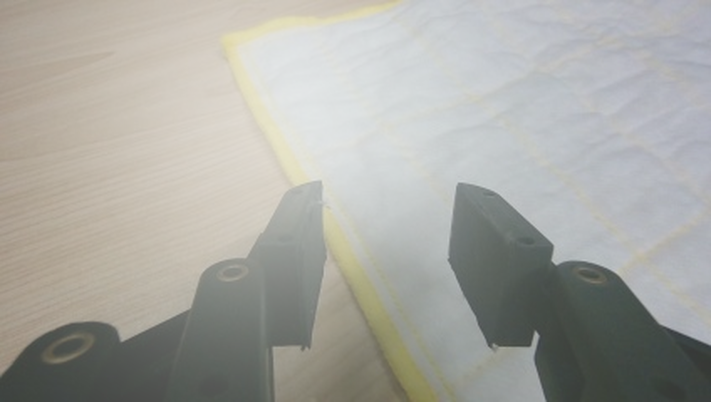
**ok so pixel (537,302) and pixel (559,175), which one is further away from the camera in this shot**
pixel (559,175)

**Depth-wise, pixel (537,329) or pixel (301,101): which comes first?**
pixel (537,329)

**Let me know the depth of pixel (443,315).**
4.7 in

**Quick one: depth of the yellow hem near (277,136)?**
6.2 in

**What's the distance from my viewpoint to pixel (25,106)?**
6.6 in

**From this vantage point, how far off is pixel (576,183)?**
5.8 in

